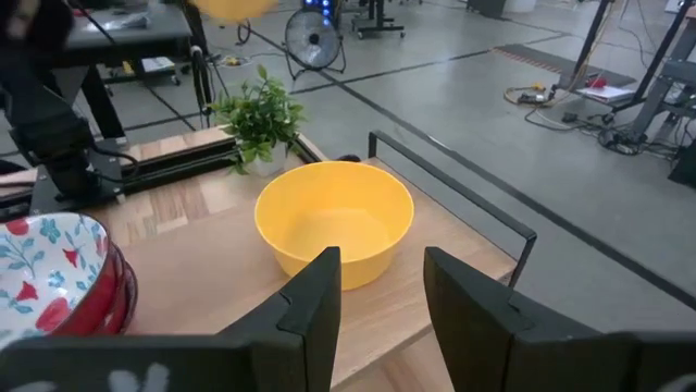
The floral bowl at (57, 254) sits 21.3 centimeters from the gripper's fingertips.
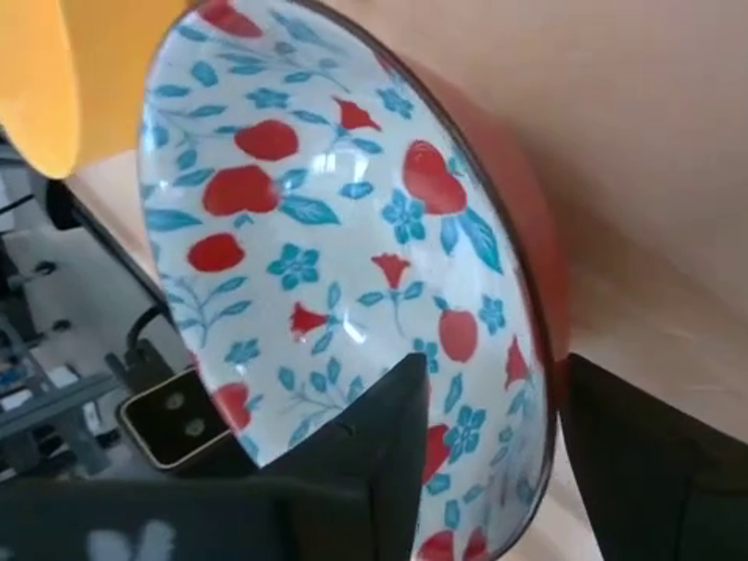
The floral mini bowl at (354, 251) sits 6.1 centimeters from the gripper's fingertips.
